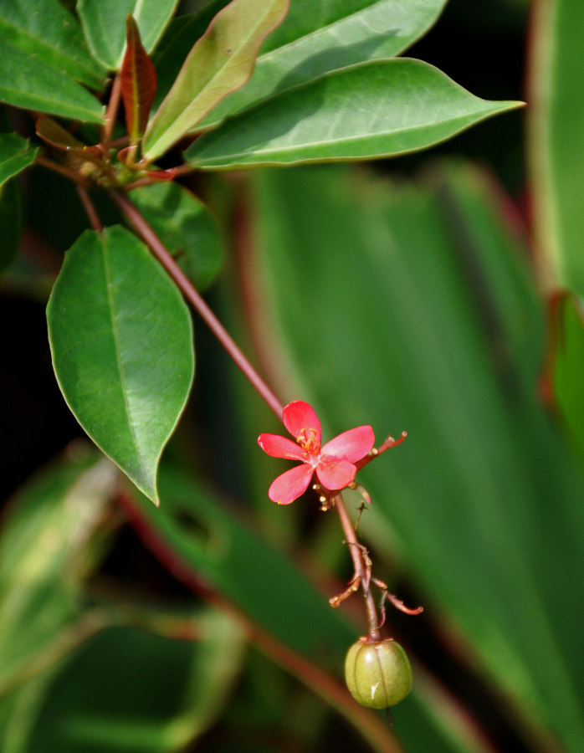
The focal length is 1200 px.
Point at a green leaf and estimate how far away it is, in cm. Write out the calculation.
Position in the image: (346, 119)
Edge pixels: (188, 149), (517, 104)
Span in the image = √((517 - 188)² + (149 - 104)²) = 332 px
True span ≈ 7.4 cm
Distance from the camera = focal length · true span / span in the image = 1200 · 7.4 / 332 = 26.7 cm
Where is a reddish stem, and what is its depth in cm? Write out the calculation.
Position in the image: (254, 381)
Edge pixels: (117, 191), (378, 639)
Span in the image = √((378 - 117)² + (639 - 191)²) = 518 px
True span ≈ 11.1 cm
Distance from the camera = focal length · true span / span in the image = 1200 · 11.1 / 518 = 25.7 cm
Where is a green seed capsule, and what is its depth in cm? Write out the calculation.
Position in the image: (377, 673)
Edge pixels: (357, 641), (397, 703)
Span in the image = √((397 - 357)² + (703 - 641)²) = 74 px
True span ≈ 1.4 cm
Distance from the camera = focal length · true span / span in the image = 1200 · 1.4 / 74 = 22.7 cm
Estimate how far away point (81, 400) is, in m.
0.243
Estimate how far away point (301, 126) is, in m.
0.269
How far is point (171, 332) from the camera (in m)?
0.255
